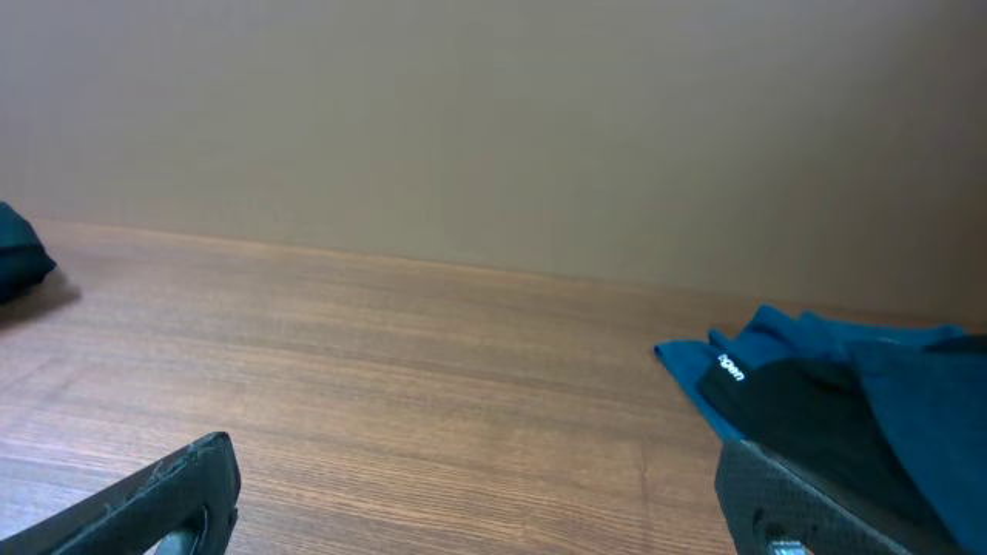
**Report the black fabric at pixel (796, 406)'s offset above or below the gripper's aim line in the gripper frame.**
down by 18.2 centimeters

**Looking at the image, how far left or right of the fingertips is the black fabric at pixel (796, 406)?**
right by 23.8 centimeters

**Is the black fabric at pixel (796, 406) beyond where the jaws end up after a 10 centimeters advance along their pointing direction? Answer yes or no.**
yes

